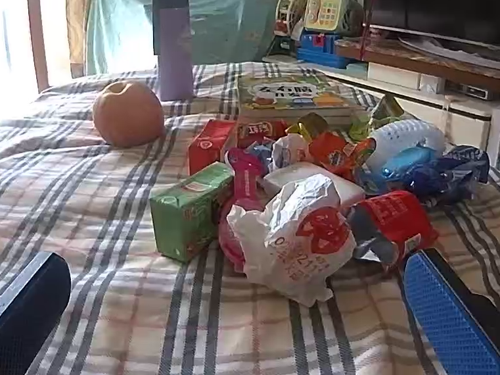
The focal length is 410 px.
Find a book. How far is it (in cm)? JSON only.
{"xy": [292, 95], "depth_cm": 62.2}
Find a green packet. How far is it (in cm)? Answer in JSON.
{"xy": [186, 210], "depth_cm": 28.7}
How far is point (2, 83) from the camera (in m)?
3.12
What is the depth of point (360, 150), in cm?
35.9
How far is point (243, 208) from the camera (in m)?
0.31
